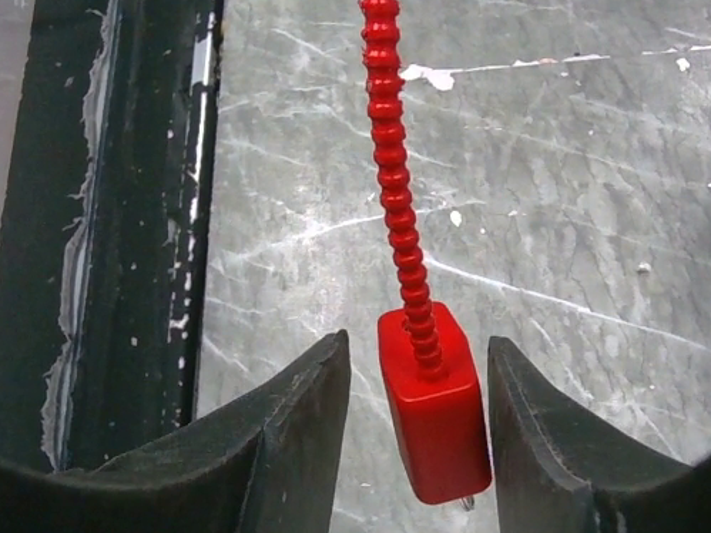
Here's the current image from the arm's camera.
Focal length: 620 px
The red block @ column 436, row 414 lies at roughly twelve centimetres from the camera.
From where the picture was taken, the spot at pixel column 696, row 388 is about twenty-six centimetres away.
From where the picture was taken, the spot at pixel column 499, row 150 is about thirty-two centimetres away.
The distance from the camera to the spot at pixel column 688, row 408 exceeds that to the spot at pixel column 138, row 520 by twenty-one centimetres.
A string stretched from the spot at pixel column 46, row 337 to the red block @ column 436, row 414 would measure twenty-nine centimetres.
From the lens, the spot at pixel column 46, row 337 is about thirty-five centimetres away.
